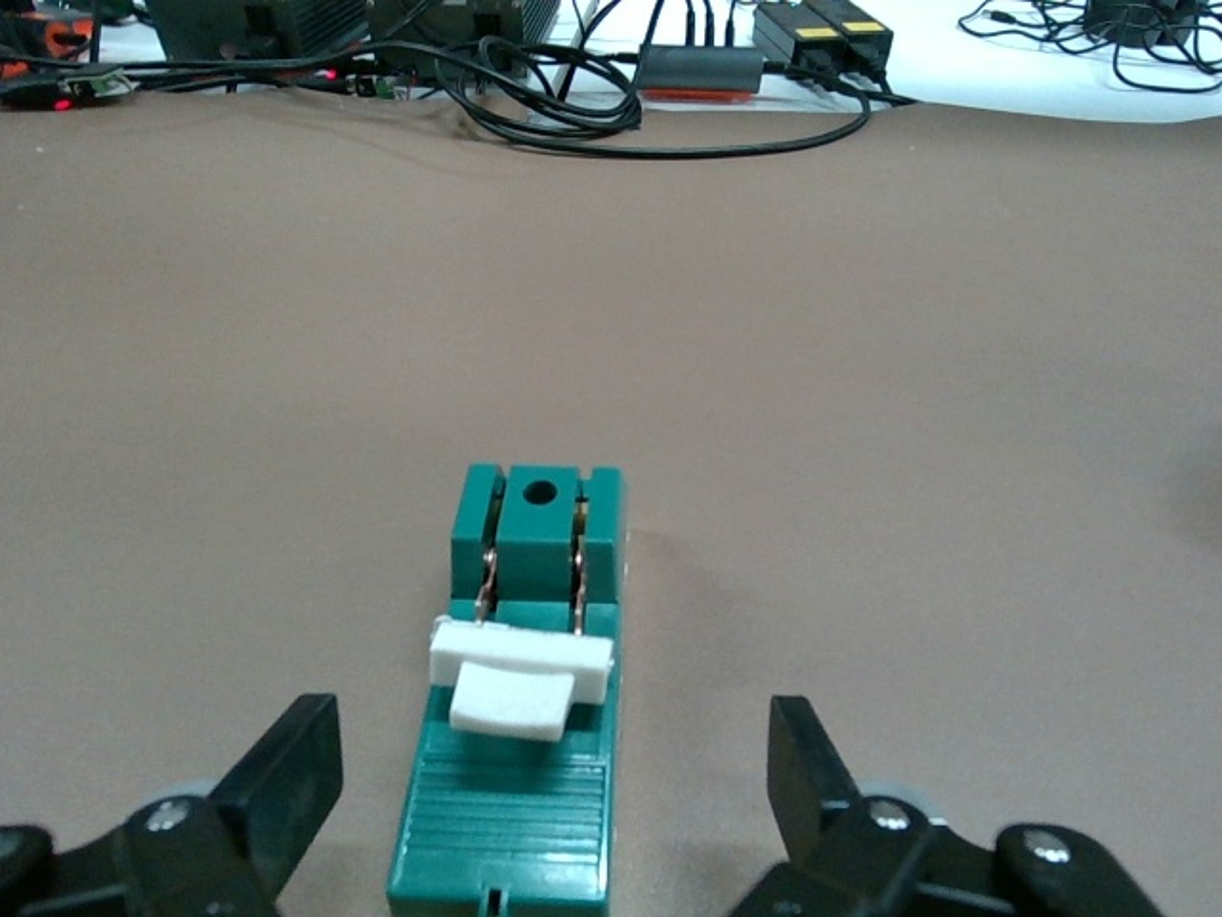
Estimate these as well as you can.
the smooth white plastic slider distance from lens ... 6.0 in.
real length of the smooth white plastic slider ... 1.5 in.
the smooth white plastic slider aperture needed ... 0.9 in.
